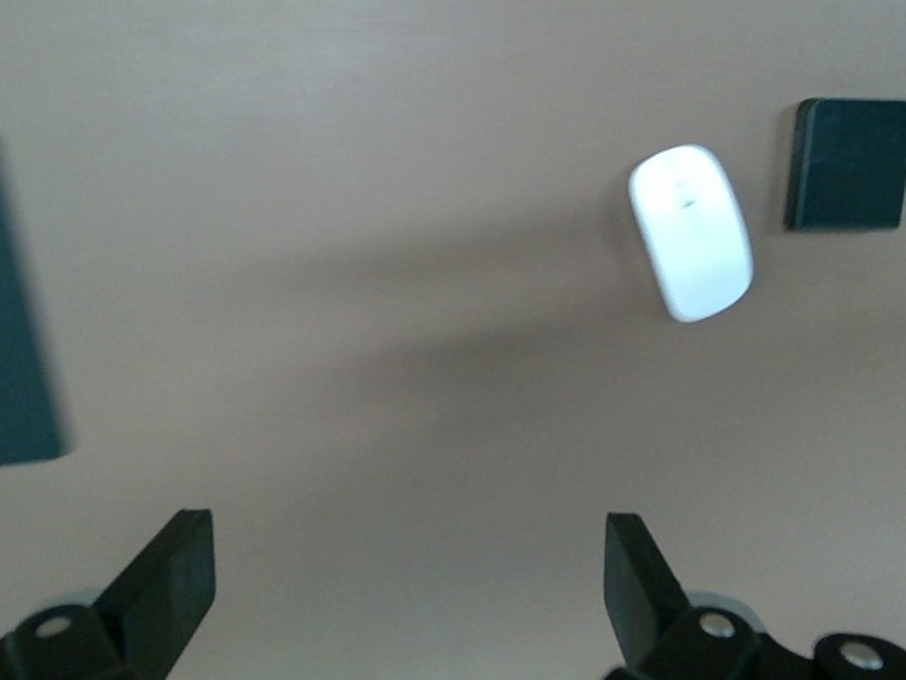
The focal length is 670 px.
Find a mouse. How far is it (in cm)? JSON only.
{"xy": [691, 232], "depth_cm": 40.6}
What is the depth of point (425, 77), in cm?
39.3
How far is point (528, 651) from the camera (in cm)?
49.5
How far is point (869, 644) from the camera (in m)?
0.10
